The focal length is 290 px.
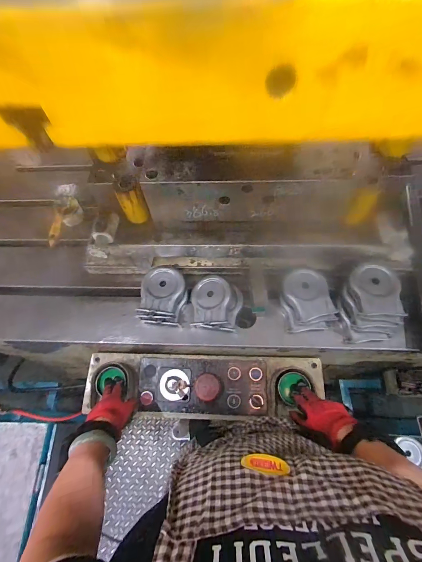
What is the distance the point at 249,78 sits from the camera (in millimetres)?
212

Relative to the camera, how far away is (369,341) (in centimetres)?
60.3

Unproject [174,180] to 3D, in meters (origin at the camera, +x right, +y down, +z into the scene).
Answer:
(-0.066, -0.181, 0.516)

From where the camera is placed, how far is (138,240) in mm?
641

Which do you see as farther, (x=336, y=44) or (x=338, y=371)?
(x=338, y=371)

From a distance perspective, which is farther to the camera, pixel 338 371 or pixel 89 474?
pixel 338 371

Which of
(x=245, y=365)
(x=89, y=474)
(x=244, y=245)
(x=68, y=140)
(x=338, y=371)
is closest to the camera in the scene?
(x=68, y=140)

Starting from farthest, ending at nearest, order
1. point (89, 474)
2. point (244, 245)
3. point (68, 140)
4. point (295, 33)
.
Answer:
point (244, 245) → point (89, 474) → point (68, 140) → point (295, 33)

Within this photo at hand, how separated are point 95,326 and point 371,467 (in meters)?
0.600

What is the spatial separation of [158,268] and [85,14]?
50.6 cm

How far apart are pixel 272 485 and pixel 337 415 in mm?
286

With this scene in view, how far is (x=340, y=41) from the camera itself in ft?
0.629

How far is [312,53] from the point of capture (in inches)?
7.79

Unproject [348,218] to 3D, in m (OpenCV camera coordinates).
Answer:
(0.302, -0.138, 0.631)

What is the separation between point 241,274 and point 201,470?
465mm

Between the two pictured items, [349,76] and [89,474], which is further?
[89,474]

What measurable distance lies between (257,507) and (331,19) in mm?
362

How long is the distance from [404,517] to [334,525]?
2.10 inches

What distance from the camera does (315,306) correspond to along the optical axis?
0.604m

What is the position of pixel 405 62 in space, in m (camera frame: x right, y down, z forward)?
(0.136, -0.153, 0.201)

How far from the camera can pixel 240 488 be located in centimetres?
25.9

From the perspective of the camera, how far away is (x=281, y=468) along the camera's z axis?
11.15 inches

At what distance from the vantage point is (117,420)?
50.2 centimetres
